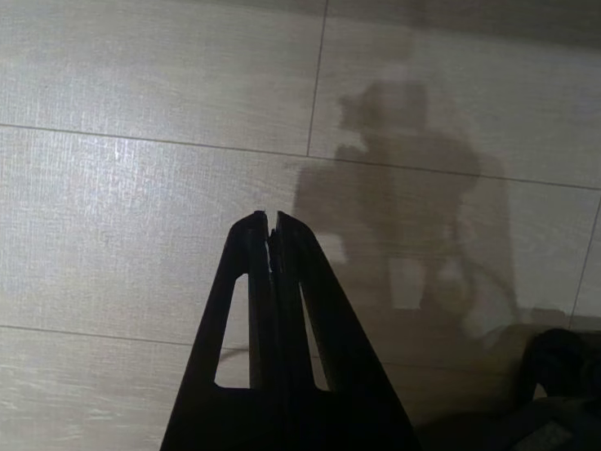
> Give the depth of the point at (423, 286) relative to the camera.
approximately 54.1 cm
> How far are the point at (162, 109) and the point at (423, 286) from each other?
approximately 30.1 cm
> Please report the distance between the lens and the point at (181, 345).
approximately 51.0 cm
